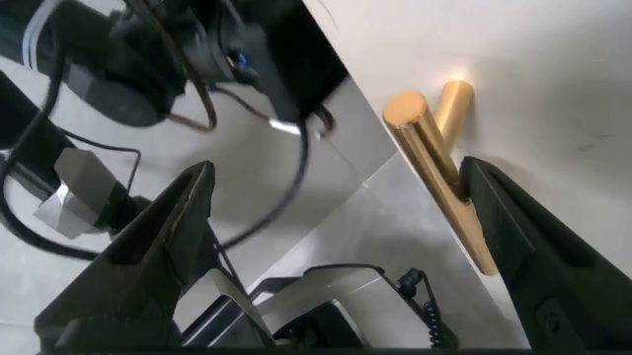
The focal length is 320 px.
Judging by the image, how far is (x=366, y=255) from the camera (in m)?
1.092

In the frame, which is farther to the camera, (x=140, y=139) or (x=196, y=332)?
(x=140, y=139)

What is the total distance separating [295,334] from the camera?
738 millimetres

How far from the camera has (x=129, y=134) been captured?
2.318 ft

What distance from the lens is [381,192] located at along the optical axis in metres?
1.170

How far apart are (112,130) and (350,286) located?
0.623m

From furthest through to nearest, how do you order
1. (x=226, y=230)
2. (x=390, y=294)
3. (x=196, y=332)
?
(x=226, y=230), (x=390, y=294), (x=196, y=332)

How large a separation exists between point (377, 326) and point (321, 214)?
510 mm

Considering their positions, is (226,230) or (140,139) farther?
(226,230)

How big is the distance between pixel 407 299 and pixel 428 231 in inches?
14.08

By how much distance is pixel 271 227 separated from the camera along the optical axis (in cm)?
106.7

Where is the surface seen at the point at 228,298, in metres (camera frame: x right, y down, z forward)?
(-0.135, 0.184, 0.494)

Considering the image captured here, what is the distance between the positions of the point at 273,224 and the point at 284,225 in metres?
0.045

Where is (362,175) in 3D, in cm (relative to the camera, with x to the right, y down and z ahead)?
(16.2, -0.8, 115.8)

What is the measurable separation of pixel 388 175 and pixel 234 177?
551 millimetres

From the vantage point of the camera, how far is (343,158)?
1058 mm

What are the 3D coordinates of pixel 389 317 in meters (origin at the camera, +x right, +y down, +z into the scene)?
(0.152, 0.296, 0.687)

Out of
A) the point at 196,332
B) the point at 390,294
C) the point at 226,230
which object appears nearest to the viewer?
the point at 196,332

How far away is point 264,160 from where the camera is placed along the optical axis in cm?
91.3

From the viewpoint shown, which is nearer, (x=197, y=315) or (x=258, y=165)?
(x=197, y=315)

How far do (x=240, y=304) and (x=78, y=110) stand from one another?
0.504 metres

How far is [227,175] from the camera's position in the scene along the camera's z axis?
0.879 meters

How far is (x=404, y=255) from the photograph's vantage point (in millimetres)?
1023
